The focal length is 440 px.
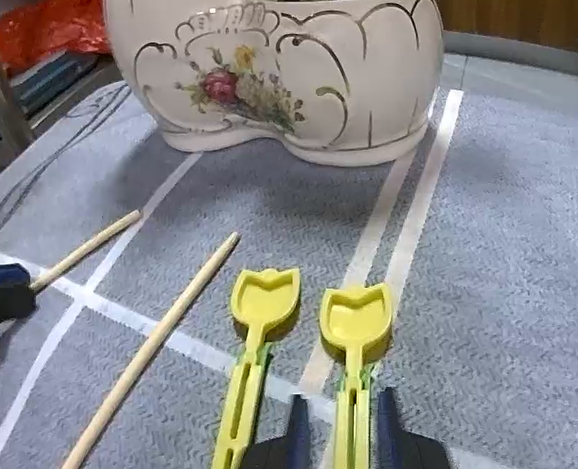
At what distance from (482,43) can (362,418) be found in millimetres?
1604

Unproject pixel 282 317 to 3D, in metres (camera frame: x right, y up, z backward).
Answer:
(-0.002, -0.028, -0.145)

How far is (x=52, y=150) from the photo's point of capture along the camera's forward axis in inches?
11.57

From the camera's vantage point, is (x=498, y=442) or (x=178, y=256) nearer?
(x=498, y=442)

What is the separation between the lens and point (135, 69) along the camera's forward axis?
0.201 metres

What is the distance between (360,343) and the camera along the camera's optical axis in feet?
0.433

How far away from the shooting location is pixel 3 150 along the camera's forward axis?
0.459 m

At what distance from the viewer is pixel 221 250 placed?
178 millimetres

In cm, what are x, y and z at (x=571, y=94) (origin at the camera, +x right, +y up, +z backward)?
(90.4, 50.4, -118.6)

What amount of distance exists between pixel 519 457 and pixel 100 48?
0.635 metres

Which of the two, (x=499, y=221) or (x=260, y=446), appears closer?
(x=260, y=446)

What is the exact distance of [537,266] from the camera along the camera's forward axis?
0.147 meters

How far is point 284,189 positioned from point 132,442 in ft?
0.418

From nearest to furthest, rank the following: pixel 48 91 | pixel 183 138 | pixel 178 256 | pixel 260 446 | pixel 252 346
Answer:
1. pixel 260 446
2. pixel 252 346
3. pixel 178 256
4. pixel 183 138
5. pixel 48 91

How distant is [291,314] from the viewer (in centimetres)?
14.7

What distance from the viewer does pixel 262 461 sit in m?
0.088

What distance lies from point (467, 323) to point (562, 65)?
62.76 inches
